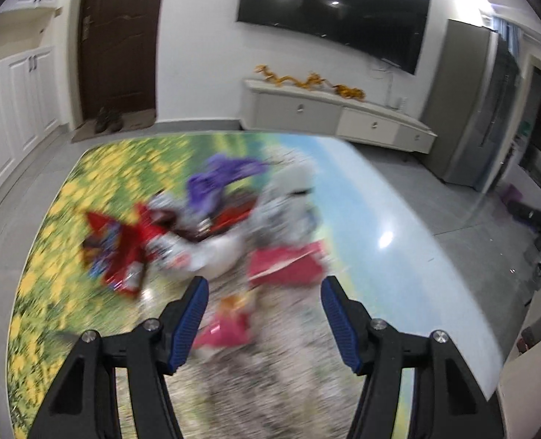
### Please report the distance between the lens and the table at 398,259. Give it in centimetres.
25.5 centimetres

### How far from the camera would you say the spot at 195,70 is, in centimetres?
120.7 centimetres

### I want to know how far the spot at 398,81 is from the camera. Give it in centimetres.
152.2 centimetres

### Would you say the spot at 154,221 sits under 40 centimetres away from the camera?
yes

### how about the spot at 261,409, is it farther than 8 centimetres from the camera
yes

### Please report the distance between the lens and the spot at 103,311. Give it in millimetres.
149 millimetres

